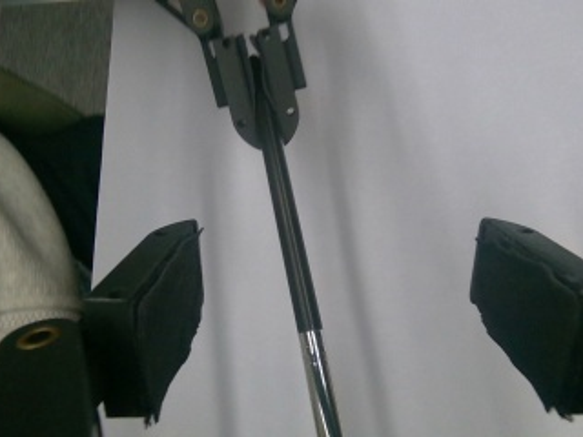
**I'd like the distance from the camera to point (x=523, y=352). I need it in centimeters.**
7.9 cm.

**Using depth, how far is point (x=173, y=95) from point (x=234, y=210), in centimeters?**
8.7 cm.

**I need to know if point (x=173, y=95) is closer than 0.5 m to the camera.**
Yep.

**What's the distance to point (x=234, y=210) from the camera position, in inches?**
8.8 in.

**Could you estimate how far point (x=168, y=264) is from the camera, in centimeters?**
7.8 cm.

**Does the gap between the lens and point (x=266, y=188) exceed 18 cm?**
Yep.

